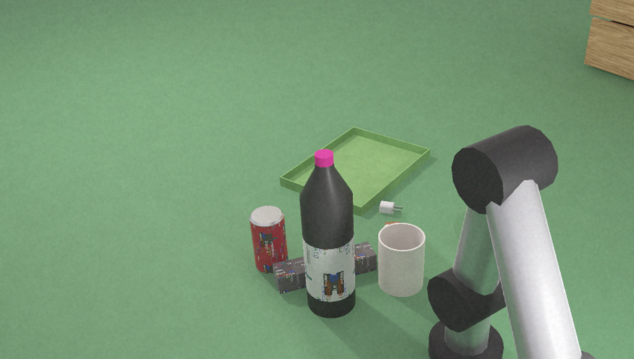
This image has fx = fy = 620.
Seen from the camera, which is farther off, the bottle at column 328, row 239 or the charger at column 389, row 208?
the charger
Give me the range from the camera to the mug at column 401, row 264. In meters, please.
1.10 m
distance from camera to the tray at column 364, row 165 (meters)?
1.54 m
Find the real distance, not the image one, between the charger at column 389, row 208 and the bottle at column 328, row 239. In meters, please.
0.37 m
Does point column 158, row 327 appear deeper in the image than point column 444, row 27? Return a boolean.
false
